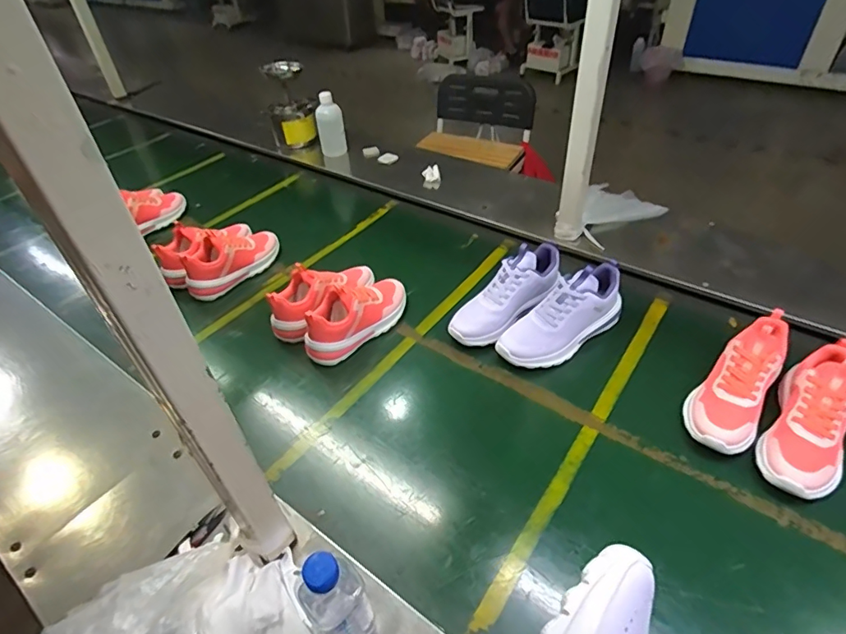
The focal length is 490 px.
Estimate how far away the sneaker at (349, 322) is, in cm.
91.7
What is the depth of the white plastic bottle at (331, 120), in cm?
149.2
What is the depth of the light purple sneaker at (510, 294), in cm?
91.8
